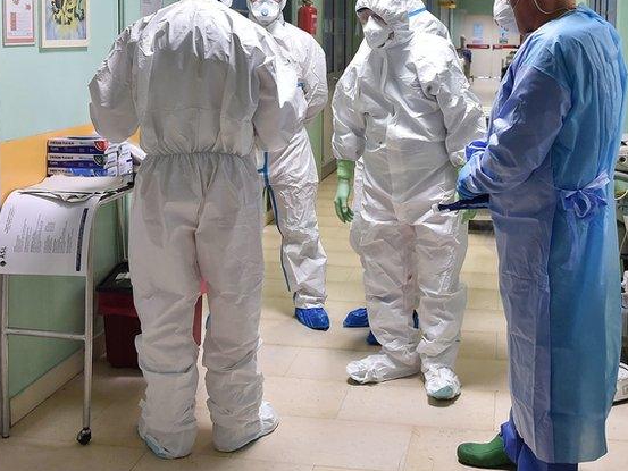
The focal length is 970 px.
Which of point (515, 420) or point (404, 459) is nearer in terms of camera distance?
point (515, 420)

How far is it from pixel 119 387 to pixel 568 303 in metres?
1.93

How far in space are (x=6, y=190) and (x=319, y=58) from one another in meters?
1.95

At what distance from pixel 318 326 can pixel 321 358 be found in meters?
0.39

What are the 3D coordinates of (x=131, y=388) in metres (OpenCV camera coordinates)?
(-0.70, 0.58, 3.70)

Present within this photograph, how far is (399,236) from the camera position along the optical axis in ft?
12.3

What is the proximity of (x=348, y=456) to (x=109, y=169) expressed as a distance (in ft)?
4.38

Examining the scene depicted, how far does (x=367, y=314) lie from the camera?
4369mm

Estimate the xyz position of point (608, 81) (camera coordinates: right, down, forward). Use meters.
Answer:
(0.73, -0.38, 2.40)

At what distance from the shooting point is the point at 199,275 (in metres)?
3.09

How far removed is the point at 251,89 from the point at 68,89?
39.8 inches

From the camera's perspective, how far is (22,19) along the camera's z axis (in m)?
3.19

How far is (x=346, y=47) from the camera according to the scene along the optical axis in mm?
10676

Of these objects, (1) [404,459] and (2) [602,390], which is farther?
(1) [404,459]

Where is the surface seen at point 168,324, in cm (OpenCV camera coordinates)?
(-45, 28, 302)

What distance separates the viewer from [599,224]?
243 cm

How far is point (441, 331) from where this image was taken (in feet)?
12.0

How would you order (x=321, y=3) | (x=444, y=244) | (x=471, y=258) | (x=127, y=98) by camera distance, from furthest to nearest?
1. (x=321, y=3)
2. (x=471, y=258)
3. (x=444, y=244)
4. (x=127, y=98)

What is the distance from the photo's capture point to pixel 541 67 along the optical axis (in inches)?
90.3

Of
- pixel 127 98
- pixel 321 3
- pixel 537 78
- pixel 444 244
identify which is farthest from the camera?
pixel 321 3

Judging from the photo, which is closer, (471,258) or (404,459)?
(404,459)

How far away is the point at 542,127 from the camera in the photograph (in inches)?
90.7

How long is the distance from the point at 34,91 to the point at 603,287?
2015 millimetres
